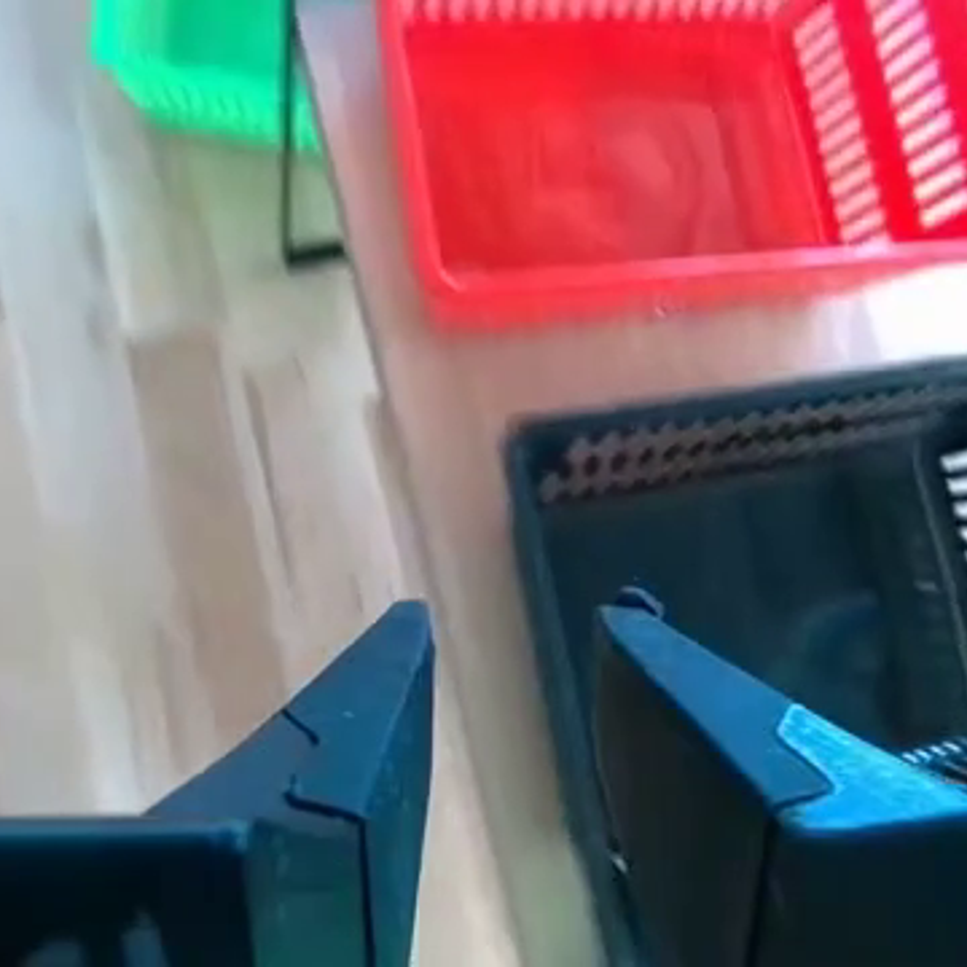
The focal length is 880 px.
Compared with the fingertips, the black basket located at column 823, row 592 sits off to the side by 0.100 m to the right.
